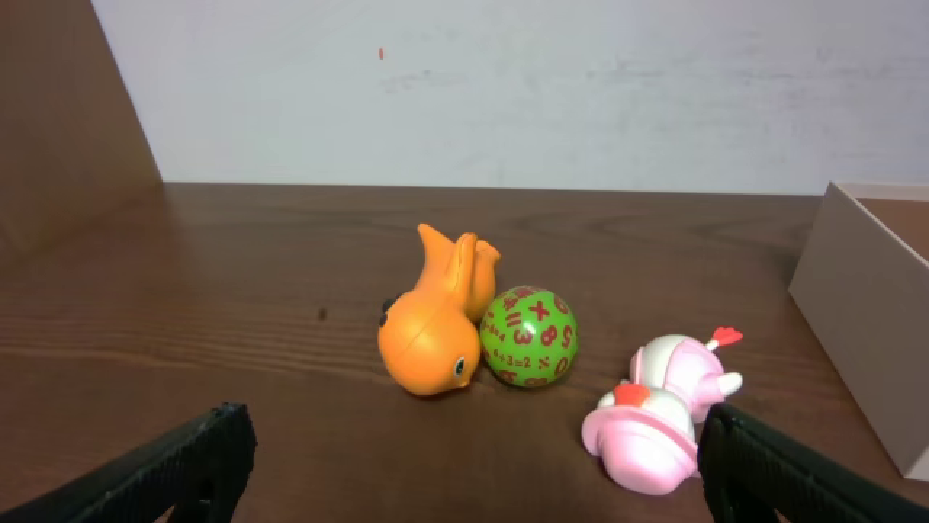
To pan the camera from the pink-and-white toy at (636, 430) toward the orange toy at (427, 336), which way should it turn, right or left? left
Which direction, left or right, would the pink-and-white toy at (636, 430) travel in this view if relocated farther from the gripper on the same side? right
